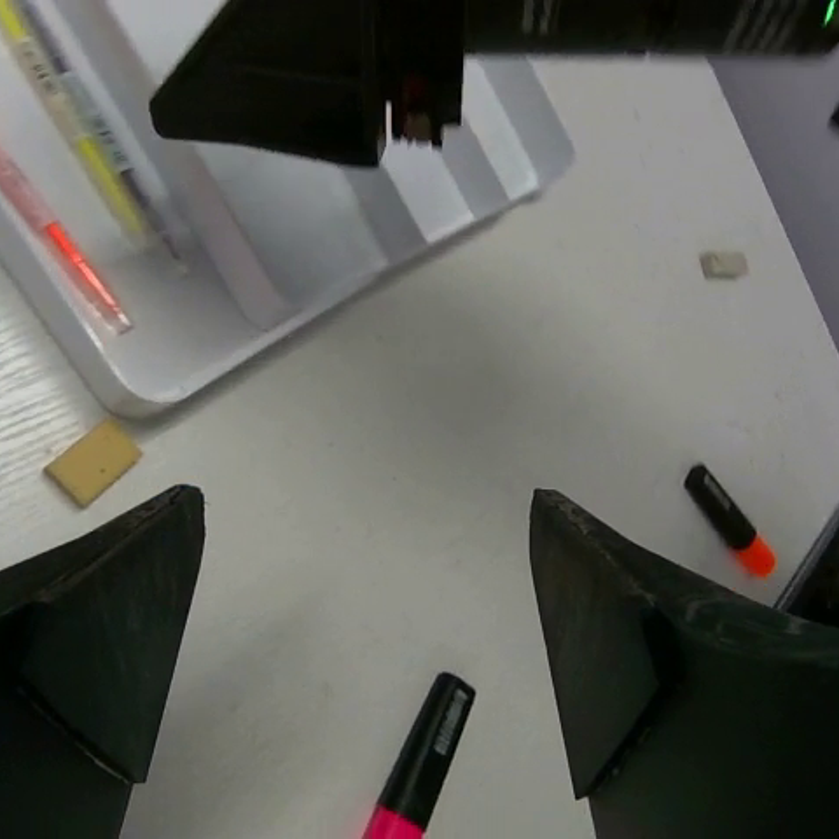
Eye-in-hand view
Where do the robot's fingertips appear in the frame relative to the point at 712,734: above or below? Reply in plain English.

The robot's fingertips appear above the point at 712,734 in the frame.

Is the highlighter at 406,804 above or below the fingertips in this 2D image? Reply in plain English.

The highlighter at 406,804 appears below the fingertips in the 2D image.

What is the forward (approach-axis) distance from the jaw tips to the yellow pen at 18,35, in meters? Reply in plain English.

The remaining forward travel before the fingers are even with the yellow pen at 18,35 is 0.240 m.

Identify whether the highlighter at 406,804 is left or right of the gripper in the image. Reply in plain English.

In this image, the highlighter at 406,804 sits on the gripper's right.

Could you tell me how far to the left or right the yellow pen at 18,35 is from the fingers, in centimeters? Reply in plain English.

To be in line with the yellow pen at 18,35, the fingertips should slide 15.9 cm to the left.

